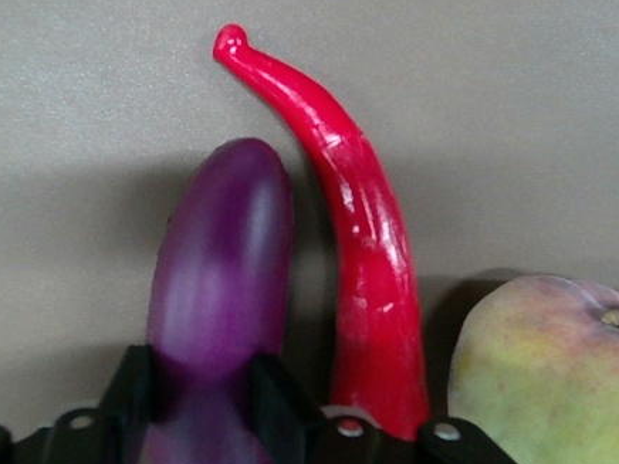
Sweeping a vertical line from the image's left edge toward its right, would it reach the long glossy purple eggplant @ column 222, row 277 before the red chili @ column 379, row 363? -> yes
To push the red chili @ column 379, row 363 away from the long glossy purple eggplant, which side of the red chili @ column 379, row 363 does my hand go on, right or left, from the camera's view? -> left
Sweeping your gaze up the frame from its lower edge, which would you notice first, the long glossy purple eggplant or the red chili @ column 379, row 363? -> the red chili
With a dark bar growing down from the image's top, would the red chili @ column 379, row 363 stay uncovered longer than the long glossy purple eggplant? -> yes
